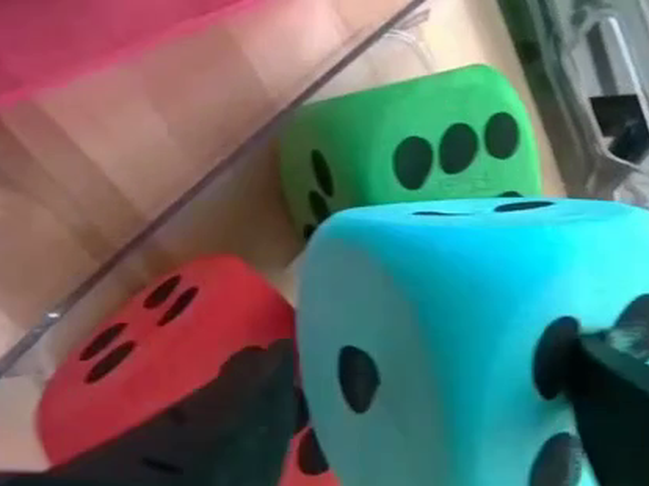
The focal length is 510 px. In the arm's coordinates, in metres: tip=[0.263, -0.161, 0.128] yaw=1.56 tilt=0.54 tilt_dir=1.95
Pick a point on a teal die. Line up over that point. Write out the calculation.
Teal die: at (472, 361)
Spot straight below the gripper: (440, 364)
Offset right in the image: about -0.003 m
Offset up in the image: about 0.006 m
Image right, in the arm's axes = (cos(yaw), sin(yaw)) = (cos(1.56), sin(1.56)) = (0.011, 1.000)
Image up, in the arm's axes = (-sin(yaw), cos(yaw)) = (-1.000, 0.011)
Move = offset right * image right + offset up * image up = -0.003 * (0.011, 1.000) + 0.006 * (-1.000, 0.011) = (-0.006, -0.003) m
Target = tip + move = (0.263, -0.161) + (-0.006, -0.003) = (0.257, -0.164) m
Length of the move = sqrt((-0.006)^2 + (-0.003)^2) = 0.007 m
Lined up before moving (within 0.02 m)? 0.007 < 0.02, so yes
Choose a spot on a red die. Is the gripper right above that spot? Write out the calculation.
Red die: at (145, 361)
Spot straight below the gripper: (440, 364)
Offset right in the image: about -0.054 m
Offset up in the image: about -0.012 m
Image right, in the arm's axes = (cos(yaw), sin(yaw)) = (cos(1.56), sin(1.56)) = (0.011, 1.000)
Image up, in the arm's axes = (-sin(yaw), cos(yaw)) = (-1.000, 0.011)
Move = offset right * image right + offset up * image up = -0.054 * (0.011, 1.000) + (-0.012) * (-1.000, 0.011) = (0.011, -0.054) m
Target = tip + move = (0.263, -0.161) + (0.011, -0.054) = (0.274, -0.215) m
Length of the move = sqrt(0.011^2 + (-0.054)^2) = 0.055 m
Lined up (within 0.02 m)? 0.055 >= 0.02, so no
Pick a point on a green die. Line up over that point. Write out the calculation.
Green die: at (409, 149)
Spot straight below the gripper: (440, 364)
Offset right in the image: about 0.027 m (measured in the arm's xy plane; from this camera angle, the point appears left of the landing spot)
Offset up in the image: about 0.050 m
Image right, in the arm's axes = (cos(yaw), sin(yaw)) = (cos(1.56), sin(1.56)) = (0.011, 1.000)
Image up, in the arm's axes = (-sin(yaw), cos(yaw)) = (-1.000, 0.011)
Move = offset right * image right + offset up * image up = 0.027 * (0.011, 1.000) + 0.050 * (-1.000, 0.011) = (-0.050, 0.028) m
Target = tip + move = (0.263, -0.161) + (-0.050, 0.028) = (0.213, -0.133) m
Length of the move = sqrt((-0.050)^2 + 0.028^2) = 0.057 m
Lined up before moving (within 0.02 m)? 0.057 >= 0.02, so no
